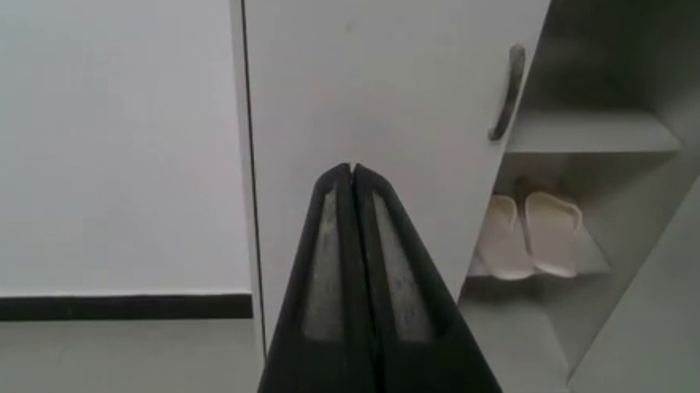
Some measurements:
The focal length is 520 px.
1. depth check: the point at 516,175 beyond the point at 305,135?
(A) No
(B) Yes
B
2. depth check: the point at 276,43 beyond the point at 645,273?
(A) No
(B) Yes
A
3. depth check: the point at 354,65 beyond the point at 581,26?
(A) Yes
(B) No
B
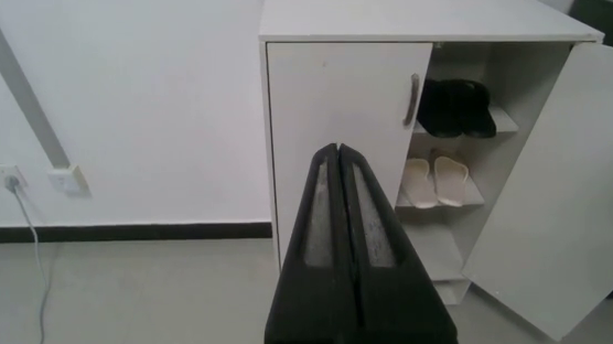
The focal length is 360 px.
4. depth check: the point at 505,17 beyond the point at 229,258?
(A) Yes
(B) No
B
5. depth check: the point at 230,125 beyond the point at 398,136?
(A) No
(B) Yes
B
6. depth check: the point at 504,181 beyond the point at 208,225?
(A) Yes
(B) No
B
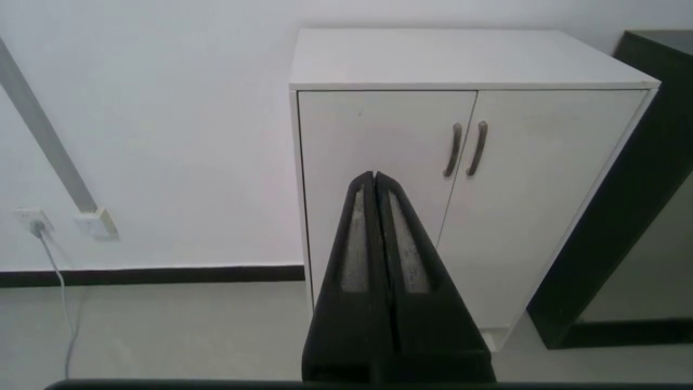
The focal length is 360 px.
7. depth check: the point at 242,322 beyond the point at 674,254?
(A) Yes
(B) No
A
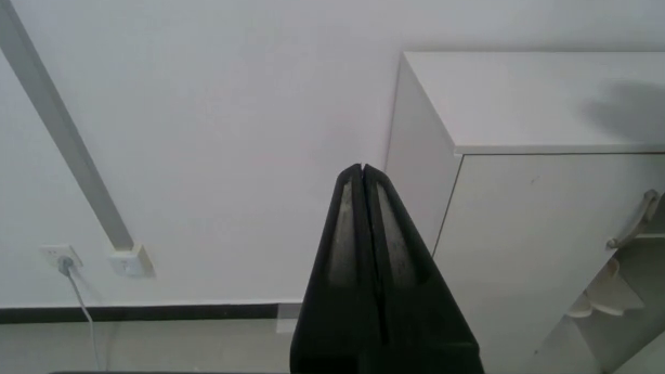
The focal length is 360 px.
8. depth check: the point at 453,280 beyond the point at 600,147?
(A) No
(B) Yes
B
